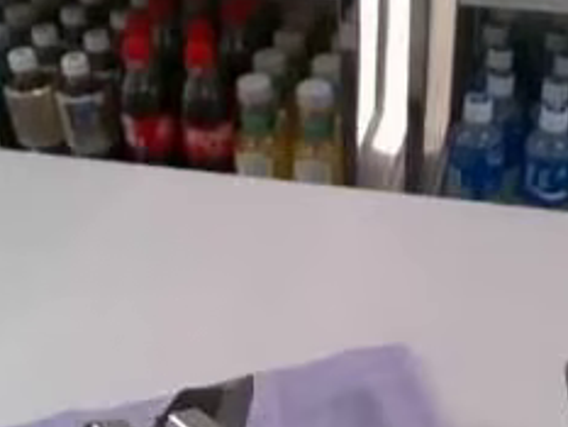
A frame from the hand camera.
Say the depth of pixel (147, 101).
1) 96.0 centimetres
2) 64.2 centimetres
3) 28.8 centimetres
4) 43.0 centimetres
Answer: 1)
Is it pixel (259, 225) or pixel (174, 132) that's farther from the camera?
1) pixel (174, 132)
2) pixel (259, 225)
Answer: 1)
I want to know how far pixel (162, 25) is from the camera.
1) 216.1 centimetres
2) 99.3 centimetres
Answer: 2)
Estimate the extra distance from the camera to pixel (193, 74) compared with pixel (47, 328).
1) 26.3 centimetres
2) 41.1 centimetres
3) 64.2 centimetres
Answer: 3)
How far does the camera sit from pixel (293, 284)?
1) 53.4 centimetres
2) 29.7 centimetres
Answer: 2)
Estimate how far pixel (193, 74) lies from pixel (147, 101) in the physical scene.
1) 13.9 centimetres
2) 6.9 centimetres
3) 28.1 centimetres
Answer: 2)
